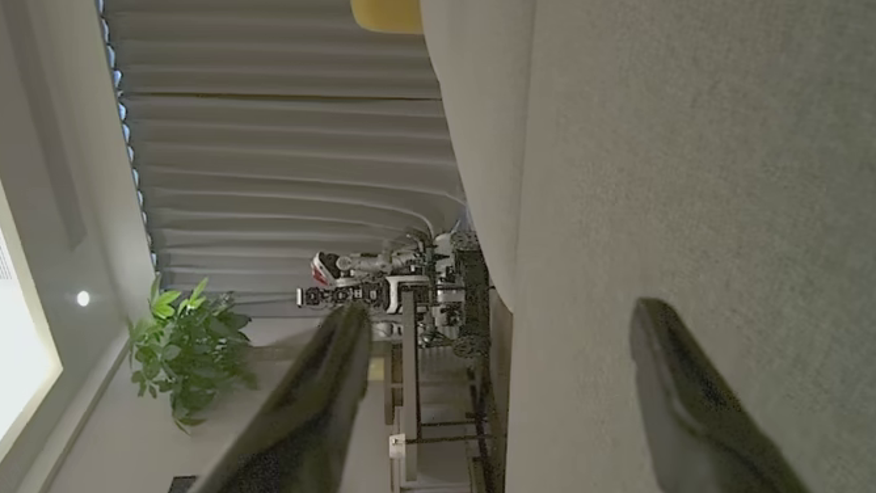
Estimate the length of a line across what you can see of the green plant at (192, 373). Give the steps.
Physical span ≈ 71.4 cm
Endpoints: (183, 298), (199, 422)
Span in the image = √((199 - 183)² + (422 - 298)²) = 125 px
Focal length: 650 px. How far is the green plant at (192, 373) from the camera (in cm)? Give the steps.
Depth = focal length × physical span / span in the image = 650 × 71.4 / 125 = 371.3 cm
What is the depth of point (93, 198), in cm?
403.5
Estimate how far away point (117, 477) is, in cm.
326.9
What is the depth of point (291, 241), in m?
4.37
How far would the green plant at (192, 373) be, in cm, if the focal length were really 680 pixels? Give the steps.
Depth = focal length × physical span / span in the image = 680 × 71.4 / 125 = 388.4 cm
